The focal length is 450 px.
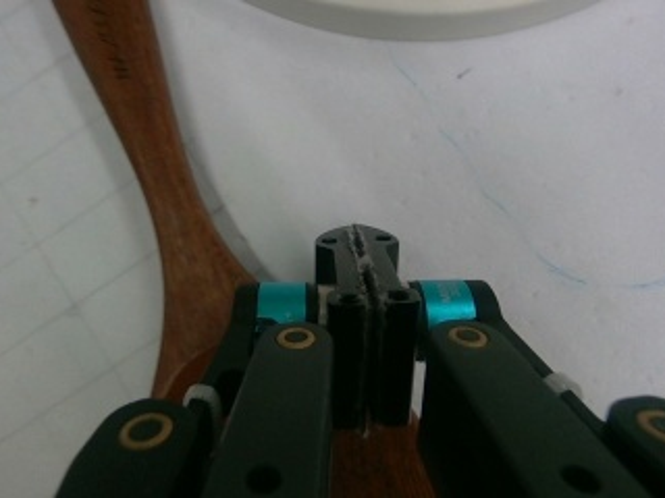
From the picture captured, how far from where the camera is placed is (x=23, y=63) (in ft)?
0.390

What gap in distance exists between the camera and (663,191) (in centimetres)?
12.0

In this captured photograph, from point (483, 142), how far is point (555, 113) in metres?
0.020

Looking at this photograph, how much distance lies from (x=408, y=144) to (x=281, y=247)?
0.043 m

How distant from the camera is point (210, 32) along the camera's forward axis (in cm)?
12.0

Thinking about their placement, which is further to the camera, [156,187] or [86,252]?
[86,252]

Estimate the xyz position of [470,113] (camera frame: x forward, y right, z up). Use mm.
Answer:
(120, 36, 36)

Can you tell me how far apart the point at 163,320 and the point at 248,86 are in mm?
65

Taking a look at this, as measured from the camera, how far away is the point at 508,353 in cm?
6.6

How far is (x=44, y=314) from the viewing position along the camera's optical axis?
116mm

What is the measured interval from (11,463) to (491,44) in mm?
169

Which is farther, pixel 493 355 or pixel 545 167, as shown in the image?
pixel 545 167

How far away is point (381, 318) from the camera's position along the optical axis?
74 millimetres

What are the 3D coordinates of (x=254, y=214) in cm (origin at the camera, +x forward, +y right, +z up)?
(11.8, -2.1, 0.9)

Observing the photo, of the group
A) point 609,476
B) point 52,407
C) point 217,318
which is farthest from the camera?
point 52,407

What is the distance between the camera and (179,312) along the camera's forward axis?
96 millimetres

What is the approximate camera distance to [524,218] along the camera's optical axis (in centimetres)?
11.9
